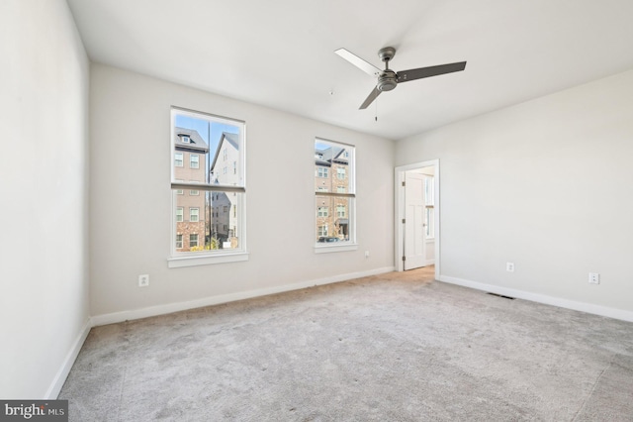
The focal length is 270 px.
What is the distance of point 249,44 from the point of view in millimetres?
2527

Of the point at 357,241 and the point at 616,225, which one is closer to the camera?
the point at 616,225

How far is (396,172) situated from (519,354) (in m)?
3.91

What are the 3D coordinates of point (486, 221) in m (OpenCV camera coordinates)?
(2.66, 0.16, 4.20)

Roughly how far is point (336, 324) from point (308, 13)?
2.91 metres

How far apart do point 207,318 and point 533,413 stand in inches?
114

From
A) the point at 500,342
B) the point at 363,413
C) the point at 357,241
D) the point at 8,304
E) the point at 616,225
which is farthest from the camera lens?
the point at 357,241

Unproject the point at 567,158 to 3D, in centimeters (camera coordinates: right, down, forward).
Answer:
(320, -66, 341)

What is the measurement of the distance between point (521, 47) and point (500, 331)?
277 centimetres

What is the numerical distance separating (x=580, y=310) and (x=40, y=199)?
5.27m

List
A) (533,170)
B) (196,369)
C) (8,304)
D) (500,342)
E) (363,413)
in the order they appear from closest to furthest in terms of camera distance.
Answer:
(8,304) < (363,413) < (196,369) < (500,342) < (533,170)

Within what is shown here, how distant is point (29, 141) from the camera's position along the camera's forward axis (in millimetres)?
1408

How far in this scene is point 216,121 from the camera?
362cm

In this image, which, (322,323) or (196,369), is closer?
(196,369)

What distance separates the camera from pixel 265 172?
155 inches

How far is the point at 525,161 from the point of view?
3775 millimetres

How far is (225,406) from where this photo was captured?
5.36 feet

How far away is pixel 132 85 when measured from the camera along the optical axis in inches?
118

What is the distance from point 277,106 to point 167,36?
5.57 ft

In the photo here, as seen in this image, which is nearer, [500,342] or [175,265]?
[500,342]

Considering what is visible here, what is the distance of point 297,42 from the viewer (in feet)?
8.16

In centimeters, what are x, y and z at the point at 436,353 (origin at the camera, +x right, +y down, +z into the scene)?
(102, 120, 227)

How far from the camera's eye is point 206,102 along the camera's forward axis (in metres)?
3.47
